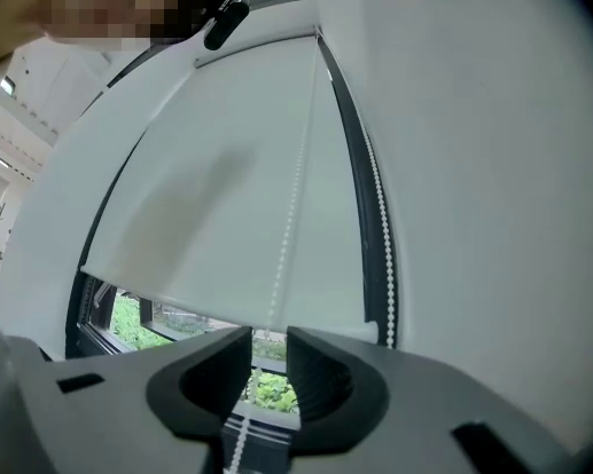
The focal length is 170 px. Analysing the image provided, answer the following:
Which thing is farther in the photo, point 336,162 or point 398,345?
point 336,162

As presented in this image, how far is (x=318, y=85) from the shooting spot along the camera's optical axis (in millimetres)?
353

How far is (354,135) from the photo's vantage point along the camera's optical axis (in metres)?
0.27

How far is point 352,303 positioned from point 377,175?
17.4cm

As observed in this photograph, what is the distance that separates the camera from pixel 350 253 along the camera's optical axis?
200 millimetres

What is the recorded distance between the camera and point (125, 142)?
416 millimetres

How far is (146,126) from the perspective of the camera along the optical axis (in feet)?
1.53

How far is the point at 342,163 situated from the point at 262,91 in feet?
1.10

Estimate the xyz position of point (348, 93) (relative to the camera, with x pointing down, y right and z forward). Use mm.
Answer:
(-321, 126, 327)

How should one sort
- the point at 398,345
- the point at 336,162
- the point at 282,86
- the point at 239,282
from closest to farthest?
the point at 398,345
the point at 239,282
the point at 336,162
the point at 282,86

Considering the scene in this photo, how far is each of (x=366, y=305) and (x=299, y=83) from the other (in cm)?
50.8

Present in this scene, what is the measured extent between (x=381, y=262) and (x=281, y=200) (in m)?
0.15

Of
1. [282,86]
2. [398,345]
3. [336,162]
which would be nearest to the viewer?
[398,345]

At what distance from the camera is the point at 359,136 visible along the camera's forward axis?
267 millimetres

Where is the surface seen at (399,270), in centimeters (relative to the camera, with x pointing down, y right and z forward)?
(3.5, 11.1, 17.4)

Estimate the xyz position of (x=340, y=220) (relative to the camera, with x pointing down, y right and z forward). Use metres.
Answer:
(-0.021, 0.055, 0.218)

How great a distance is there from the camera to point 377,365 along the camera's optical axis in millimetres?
55

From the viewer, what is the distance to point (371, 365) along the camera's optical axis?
0.06 metres

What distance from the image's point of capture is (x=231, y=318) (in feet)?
0.62

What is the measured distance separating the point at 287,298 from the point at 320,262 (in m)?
0.06

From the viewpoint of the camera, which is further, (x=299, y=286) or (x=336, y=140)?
(x=336, y=140)

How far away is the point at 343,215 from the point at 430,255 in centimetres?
10.9

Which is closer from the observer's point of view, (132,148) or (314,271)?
(314,271)
